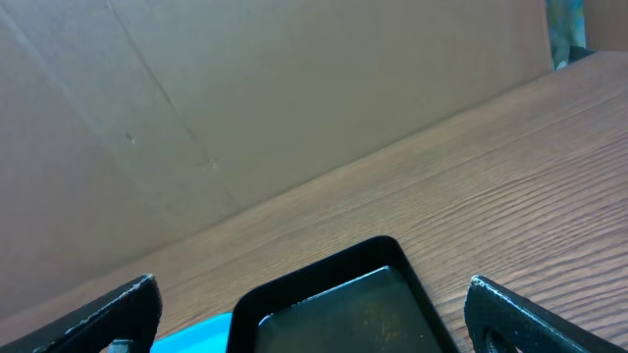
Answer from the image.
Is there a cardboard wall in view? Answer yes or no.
yes
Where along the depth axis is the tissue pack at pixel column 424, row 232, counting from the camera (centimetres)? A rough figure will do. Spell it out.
no tissue pack in view
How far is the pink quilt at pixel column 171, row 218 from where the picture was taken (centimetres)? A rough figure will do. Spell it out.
no pink quilt visible
